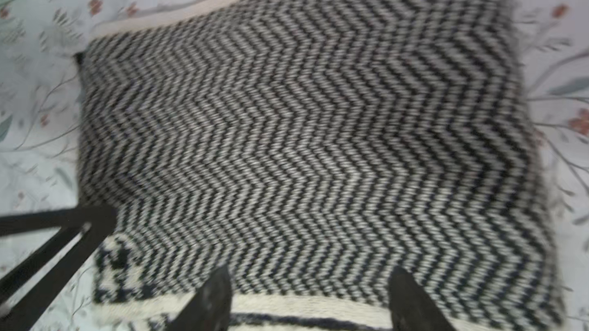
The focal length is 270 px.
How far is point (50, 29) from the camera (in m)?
0.284
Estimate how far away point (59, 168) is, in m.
0.279
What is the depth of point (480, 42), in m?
0.167
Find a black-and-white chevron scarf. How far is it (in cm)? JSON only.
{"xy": [306, 139], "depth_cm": 19.3}
